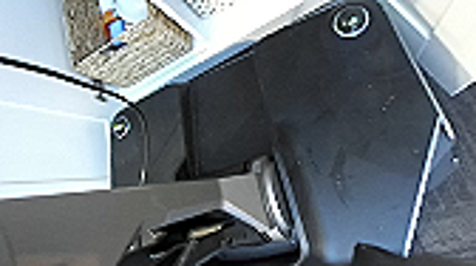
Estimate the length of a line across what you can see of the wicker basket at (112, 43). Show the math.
True size ≈ 38.4 cm
Edge pixels: (69, 43), (191, 43)
Apparent size = 191 − 69 = 122 px
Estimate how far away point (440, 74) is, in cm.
50.6
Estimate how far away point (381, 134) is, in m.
0.366
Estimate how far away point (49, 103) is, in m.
0.658
